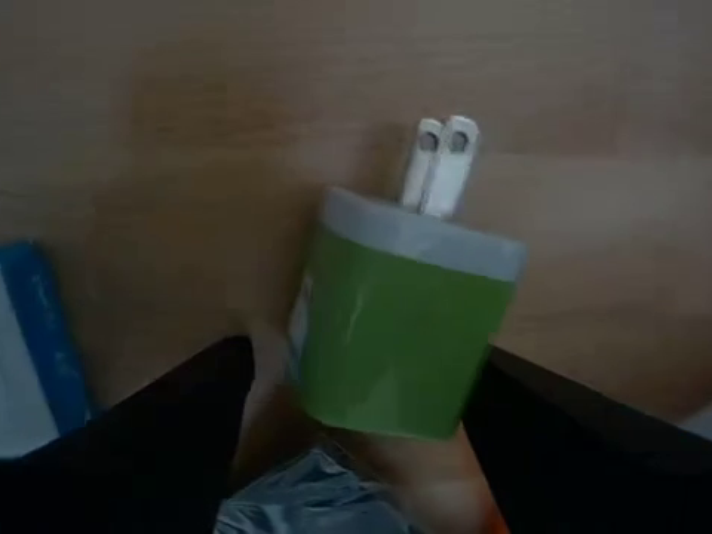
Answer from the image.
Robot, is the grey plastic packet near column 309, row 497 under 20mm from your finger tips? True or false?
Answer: false
